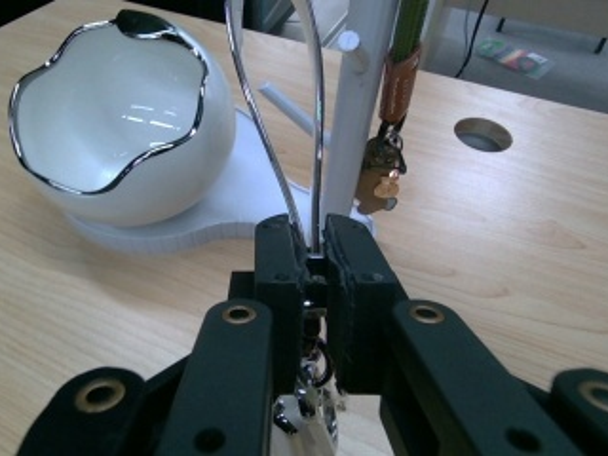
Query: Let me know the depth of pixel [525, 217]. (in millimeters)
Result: 315 mm
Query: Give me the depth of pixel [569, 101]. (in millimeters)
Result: 1578 mm
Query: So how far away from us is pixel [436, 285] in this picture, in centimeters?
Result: 27.2 cm
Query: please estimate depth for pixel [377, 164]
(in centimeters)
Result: 24.1 cm
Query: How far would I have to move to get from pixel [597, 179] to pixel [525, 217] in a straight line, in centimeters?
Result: 8.6 cm
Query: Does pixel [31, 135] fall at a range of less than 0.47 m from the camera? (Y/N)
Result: Y
